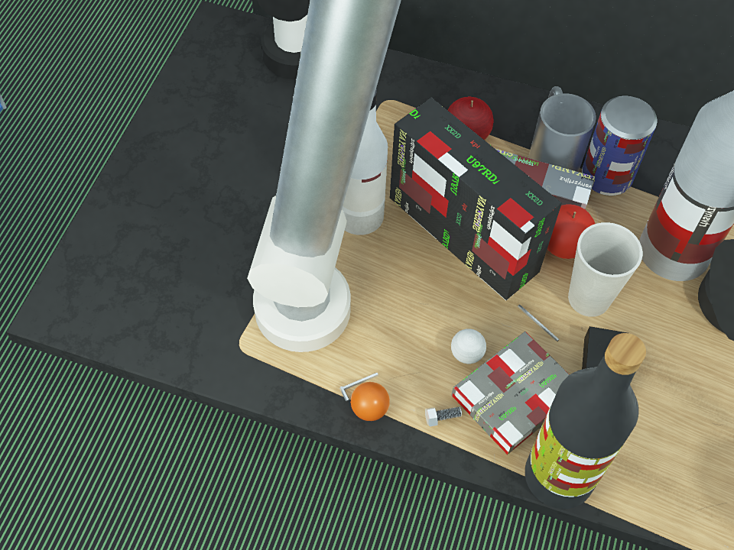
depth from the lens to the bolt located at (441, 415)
109.1 cm
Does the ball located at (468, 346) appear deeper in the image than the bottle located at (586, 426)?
Yes
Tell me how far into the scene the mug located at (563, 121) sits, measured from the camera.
126.6 cm
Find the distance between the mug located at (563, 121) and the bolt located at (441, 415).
42.7 cm
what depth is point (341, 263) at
120.4 cm
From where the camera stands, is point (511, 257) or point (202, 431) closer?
Point (511, 257)
